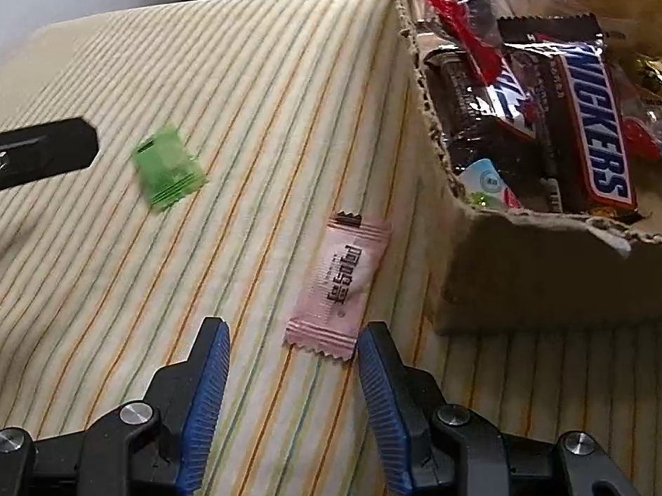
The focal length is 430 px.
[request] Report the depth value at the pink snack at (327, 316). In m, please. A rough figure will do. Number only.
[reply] 0.13
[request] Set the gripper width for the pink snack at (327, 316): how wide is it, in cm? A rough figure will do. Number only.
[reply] 2
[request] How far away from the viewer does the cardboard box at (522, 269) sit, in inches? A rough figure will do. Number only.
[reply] 3
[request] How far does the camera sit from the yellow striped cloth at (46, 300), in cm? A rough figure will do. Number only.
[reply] 16
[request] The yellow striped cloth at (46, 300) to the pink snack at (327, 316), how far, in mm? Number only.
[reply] 115
